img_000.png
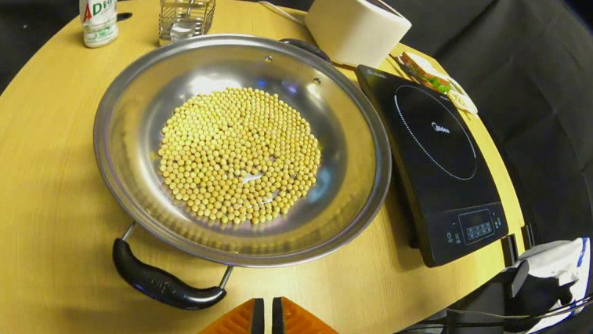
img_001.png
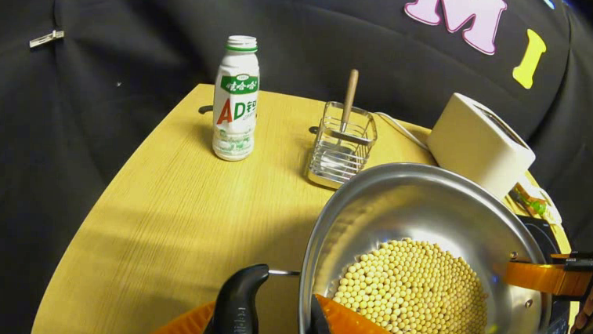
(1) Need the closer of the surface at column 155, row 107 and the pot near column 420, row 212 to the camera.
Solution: the pot near column 420, row 212
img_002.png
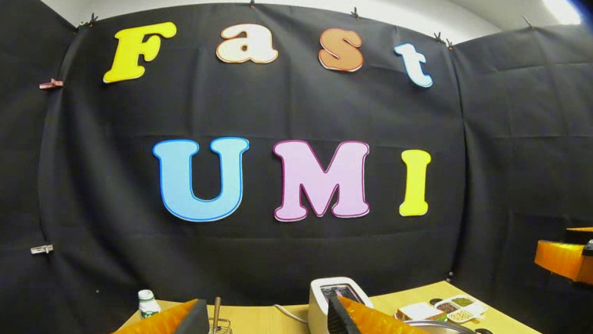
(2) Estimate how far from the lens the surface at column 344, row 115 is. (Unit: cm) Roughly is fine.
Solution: about 92 cm
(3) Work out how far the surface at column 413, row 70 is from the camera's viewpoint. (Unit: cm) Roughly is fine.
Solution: about 98 cm
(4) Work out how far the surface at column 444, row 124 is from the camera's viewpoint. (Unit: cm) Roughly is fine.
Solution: about 101 cm
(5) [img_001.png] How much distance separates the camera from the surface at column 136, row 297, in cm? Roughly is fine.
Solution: about 17 cm
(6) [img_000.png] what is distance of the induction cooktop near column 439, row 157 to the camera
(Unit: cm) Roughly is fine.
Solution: about 32 cm
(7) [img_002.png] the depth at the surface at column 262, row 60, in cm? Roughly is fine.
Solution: about 87 cm
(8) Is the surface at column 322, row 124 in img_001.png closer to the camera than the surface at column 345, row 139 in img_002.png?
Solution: yes
